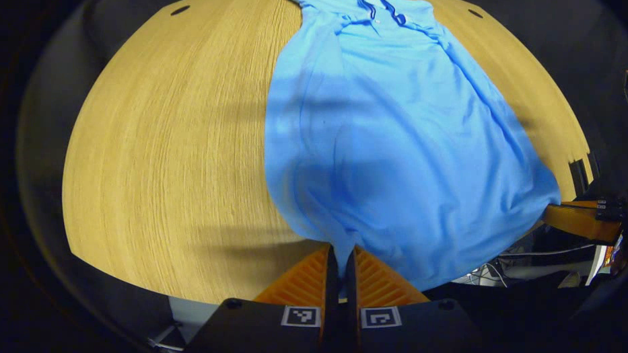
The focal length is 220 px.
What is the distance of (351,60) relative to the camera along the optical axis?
220mm

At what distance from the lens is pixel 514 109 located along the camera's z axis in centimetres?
20.1

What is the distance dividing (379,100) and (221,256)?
0.232m

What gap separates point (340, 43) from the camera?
0.230 m

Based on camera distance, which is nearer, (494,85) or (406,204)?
(406,204)

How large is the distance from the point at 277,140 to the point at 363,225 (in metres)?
0.112

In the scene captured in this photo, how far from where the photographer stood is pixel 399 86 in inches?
8.19

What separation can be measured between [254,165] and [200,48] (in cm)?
25.1

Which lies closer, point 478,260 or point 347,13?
point 478,260

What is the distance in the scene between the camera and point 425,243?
163 millimetres

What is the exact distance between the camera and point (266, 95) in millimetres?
214

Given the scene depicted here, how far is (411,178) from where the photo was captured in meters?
0.177

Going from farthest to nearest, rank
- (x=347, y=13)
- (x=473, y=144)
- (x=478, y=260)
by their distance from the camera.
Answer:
1. (x=347, y=13)
2. (x=473, y=144)
3. (x=478, y=260)

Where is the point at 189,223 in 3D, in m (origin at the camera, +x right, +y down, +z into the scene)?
(-0.121, 0.053, 0.179)

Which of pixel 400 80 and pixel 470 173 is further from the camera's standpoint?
pixel 400 80

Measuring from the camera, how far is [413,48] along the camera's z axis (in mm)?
233

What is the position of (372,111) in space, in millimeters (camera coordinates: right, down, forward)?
(57, -72, 197)

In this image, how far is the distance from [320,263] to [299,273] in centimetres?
1.7

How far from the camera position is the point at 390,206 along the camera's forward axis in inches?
6.80

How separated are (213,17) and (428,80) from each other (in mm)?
421

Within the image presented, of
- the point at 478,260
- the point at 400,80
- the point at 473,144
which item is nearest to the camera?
the point at 478,260

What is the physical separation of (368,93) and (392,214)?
141 mm

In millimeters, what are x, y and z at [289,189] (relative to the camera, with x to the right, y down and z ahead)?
(-20, 13, 178)
